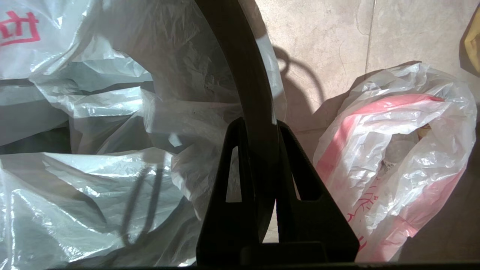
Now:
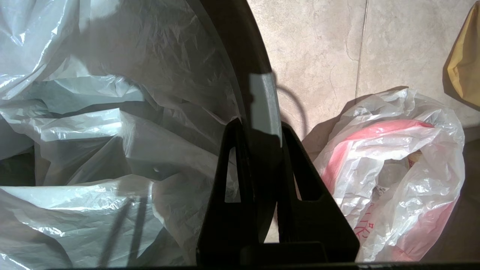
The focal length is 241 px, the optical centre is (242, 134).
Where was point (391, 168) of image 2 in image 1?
[400, 144]
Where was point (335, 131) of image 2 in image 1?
[343, 106]
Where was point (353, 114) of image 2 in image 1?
[361, 90]
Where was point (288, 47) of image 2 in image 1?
[297, 22]
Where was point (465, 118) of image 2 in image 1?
out of view
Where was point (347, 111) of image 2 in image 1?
[356, 86]
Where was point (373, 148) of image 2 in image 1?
[381, 122]
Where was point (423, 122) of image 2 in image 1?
[434, 96]
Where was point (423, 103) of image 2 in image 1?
[435, 77]
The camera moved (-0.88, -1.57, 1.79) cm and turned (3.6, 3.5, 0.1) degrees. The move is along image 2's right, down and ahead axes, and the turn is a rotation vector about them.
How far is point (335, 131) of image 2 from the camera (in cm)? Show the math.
In image 1: (343, 106)
Lens distortion: small
Without the rotation = (343, 106) rotated by (-3.6, -3.5, -0.1) degrees = (326, 122)
Disparity in x = 326 - 335 = -9 px, too small to triangulate
Depth by eye ~ 41.3 cm
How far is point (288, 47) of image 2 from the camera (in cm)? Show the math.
In image 1: (297, 22)
Lens distortion: small
Without the rotation = (297, 22) rotated by (-3.6, -3.5, -0.1) degrees = (280, 41)
Disparity in x = 280 - 288 = -8 px, too small to triangulate
Depth by eye ~ 35.8 cm
